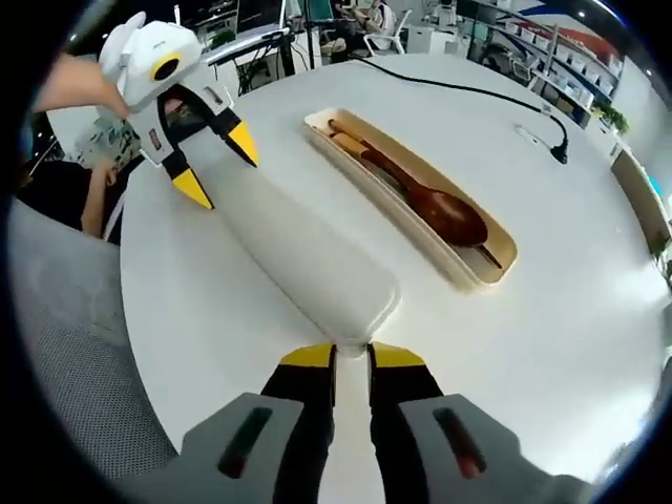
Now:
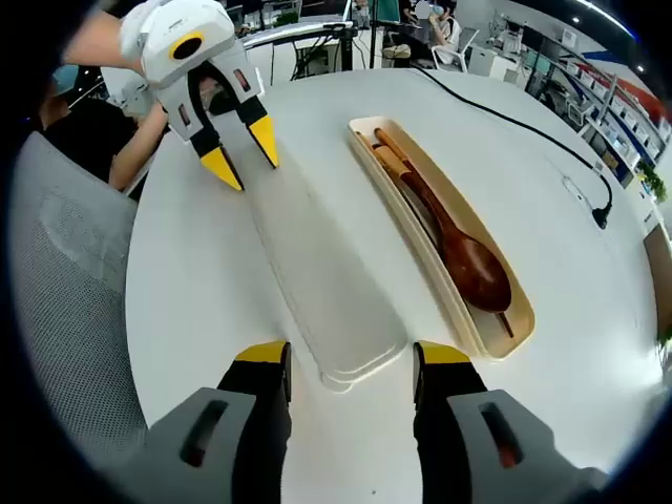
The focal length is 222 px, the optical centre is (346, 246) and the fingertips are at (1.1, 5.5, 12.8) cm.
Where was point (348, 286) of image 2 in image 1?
[338, 260]
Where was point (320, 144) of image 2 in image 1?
[281, 145]
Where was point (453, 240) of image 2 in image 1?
[422, 197]
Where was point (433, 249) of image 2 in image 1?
[409, 209]
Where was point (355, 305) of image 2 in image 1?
[348, 273]
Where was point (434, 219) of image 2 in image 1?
[400, 184]
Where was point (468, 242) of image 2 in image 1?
[436, 194]
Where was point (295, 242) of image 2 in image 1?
[278, 236]
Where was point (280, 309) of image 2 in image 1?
[281, 307]
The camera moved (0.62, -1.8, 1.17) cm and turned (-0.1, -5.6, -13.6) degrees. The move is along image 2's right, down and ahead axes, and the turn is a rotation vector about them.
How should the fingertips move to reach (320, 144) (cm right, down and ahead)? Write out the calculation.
In image 1: (281, 145)
Lens distortion: too large to triangulate
Depth ≈ 22.7 cm
Right of the camera ≈ -2.9 cm
Down from the camera ≈ -11.4 cm
From the fingertips = (right, down, depth) − fingertips = (-2.9, -11.4, 22.7) − (1.1, 5.5, 12.8) = (-4.0, -16.9, 9.9) cm
Between the fingers? no
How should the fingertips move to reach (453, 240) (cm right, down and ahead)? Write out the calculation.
In image 1: (422, 197)
Lens distortion: too large to triangulate
Depth ≈ 14.3 cm
Right of the camera ≈ 7.4 cm
Down from the camera ≈ -0.4 cm
From the fingertips = (right, down, depth) − fingertips = (7.4, -0.4, 14.3) − (1.1, 5.5, 12.8) = (6.3, -5.9, 1.5) cm
Between the fingers? no
